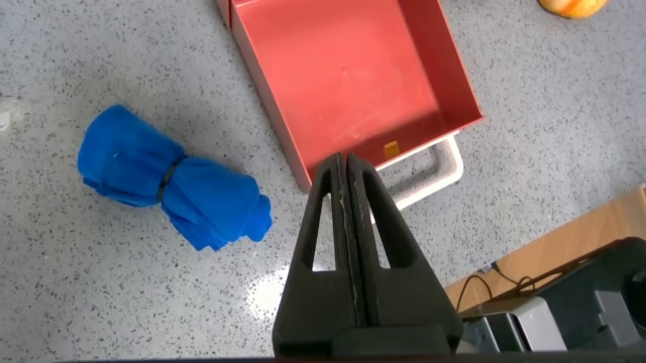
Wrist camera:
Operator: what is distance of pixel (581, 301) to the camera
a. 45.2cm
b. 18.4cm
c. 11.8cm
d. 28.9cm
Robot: a
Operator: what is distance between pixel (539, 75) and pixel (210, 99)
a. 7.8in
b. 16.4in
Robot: b
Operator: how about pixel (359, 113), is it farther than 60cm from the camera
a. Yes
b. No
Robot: b
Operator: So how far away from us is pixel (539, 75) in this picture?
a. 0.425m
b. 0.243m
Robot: a
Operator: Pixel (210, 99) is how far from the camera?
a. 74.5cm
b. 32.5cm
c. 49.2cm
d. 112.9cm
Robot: b
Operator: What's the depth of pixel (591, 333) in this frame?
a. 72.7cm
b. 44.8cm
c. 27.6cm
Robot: b
